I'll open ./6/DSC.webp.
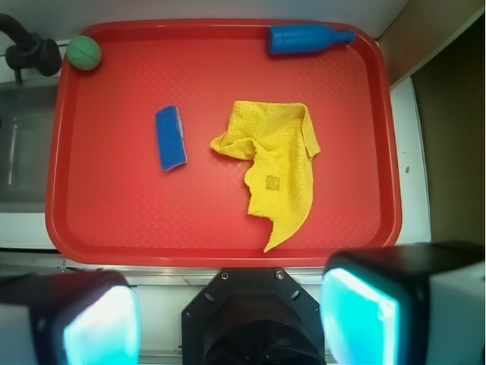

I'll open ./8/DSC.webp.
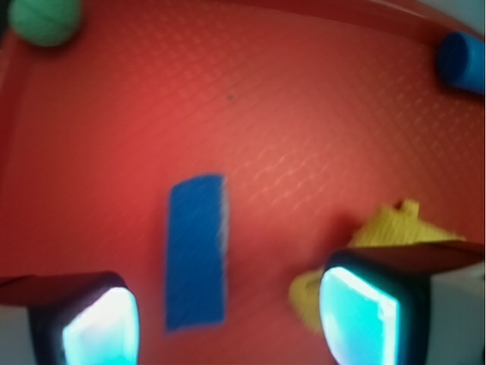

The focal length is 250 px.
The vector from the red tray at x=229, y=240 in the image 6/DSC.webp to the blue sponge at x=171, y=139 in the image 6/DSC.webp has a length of 13.0 centimeters.
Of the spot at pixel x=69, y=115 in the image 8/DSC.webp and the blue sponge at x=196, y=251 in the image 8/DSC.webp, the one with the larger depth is the spot at pixel x=69, y=115 in the image 8/DSC.webp.
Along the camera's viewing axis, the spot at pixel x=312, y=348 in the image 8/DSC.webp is 12.5 centimeters out.
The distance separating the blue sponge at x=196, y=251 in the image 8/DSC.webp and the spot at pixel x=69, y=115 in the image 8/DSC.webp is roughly 10.7 centimeters.
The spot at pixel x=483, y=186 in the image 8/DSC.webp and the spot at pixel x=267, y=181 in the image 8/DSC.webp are 12.7 centimeters apart.
